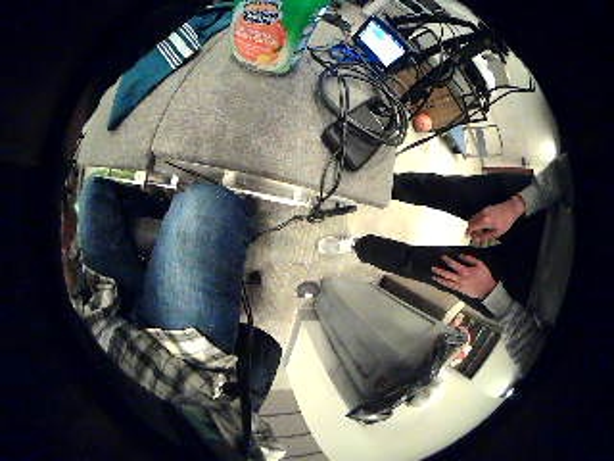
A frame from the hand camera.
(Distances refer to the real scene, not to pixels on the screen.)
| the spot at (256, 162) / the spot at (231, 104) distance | 3.5 inches |
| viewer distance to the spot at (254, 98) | 5.6 inches |
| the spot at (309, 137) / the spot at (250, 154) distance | 3.1 inches |
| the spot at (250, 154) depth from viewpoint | 6.0 inches |
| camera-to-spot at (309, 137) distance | 6.8 inches |
